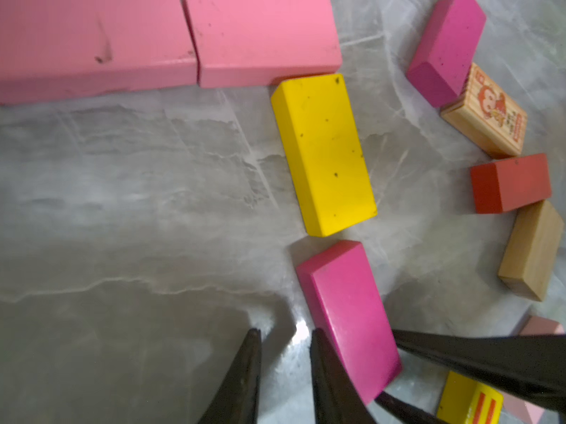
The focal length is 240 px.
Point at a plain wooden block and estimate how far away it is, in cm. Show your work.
Location: (531, 249)
Edges: (518, 294), (549, 201)
Apparent span = √((549 − 518)² + (294 − 201)²) = 98 px
Physical span ≈ 6.4 cm
Distance from the camera = focal length × physical span / apparent span = 240 × 6.4 / 98 = 15.7 cm
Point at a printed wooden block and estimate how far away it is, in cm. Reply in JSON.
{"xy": [487, 110], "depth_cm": 14.1}
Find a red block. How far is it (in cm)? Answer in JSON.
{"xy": [509, 183], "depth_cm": 14.6}
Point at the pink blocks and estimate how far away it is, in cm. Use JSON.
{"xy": [266, 40], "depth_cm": 9.0}
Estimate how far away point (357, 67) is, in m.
0.125
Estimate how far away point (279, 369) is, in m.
0.103
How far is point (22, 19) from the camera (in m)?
0.064
